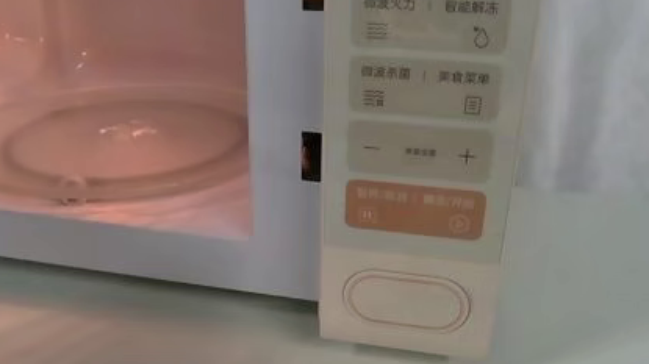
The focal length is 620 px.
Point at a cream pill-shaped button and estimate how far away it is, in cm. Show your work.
Position in the image: (405, 300)
Endpoints: (342, 291), (470, 308)
Size in pixels = √((470 − 342)² + (308 − 291)²) = 129 px
Real size ≈ 5.7 cm
Distance = focal length × real size / size in pixels = 620 × 5.7 / 129 = 27.4 cm
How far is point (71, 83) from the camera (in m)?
0.563
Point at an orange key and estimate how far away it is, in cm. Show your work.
Position in the image: (415, 210)
Endpoints: (346, 203), (483, 216)
Size in pixels = √((483 − 346)² + (216 − 203)²) = 138 px
Real size ≈ 5.7 cm
Distance = focal length × real size / size in pixels = 620 × 5.7 / 138 = 25.6 cm
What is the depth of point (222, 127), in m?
0.465
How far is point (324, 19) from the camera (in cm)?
23.4
